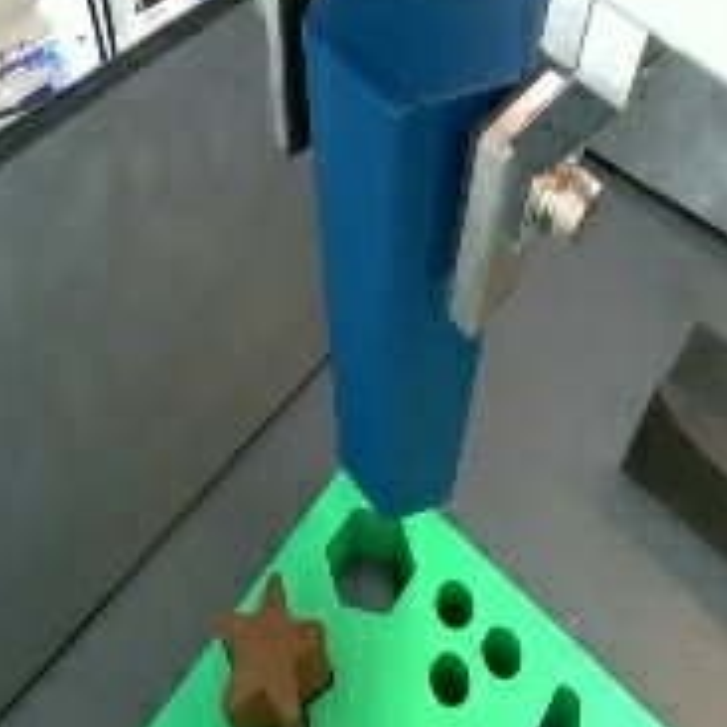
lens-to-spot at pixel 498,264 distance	128 millimetres
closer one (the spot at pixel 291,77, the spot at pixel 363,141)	The spot at pixel 363,141
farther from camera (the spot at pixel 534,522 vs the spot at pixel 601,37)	The spot at pixel 534,522
